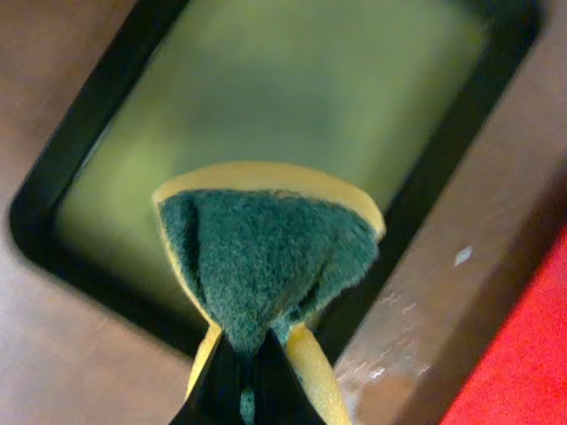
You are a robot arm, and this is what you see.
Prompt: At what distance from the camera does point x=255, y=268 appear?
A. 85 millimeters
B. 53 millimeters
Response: A

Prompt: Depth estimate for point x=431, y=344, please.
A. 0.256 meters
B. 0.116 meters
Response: A

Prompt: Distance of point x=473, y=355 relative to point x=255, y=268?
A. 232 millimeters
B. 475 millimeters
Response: A

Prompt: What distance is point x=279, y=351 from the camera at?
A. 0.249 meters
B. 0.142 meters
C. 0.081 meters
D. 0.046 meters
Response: C

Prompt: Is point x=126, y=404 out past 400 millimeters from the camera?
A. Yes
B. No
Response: B

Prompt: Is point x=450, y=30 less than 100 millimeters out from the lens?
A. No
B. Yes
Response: A

